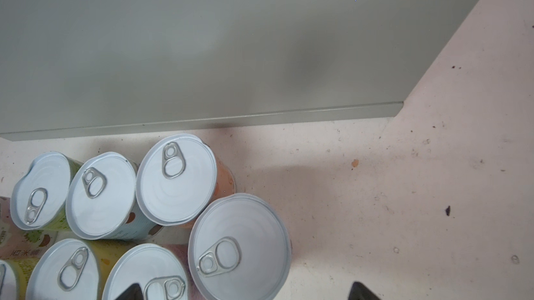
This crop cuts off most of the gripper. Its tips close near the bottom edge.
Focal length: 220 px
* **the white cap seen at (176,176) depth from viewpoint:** 18.2 cm
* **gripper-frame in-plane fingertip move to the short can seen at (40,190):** 19.8 cm left / 2.6 cm down
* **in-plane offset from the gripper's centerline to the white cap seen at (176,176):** 5.3 cm left / 0.2 cm up
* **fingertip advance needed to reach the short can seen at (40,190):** 12.6 cm
